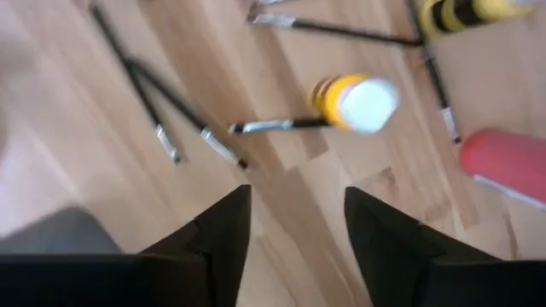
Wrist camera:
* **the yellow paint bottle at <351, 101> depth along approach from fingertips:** 0.051 m.
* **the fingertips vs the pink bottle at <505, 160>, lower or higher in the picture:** Lower.
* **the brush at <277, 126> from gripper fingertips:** 0.138 m.
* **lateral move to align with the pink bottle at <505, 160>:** Right: 0.166 m.
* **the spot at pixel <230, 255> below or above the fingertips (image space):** Below.
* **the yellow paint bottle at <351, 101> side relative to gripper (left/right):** Right.
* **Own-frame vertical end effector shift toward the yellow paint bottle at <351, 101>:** Up.
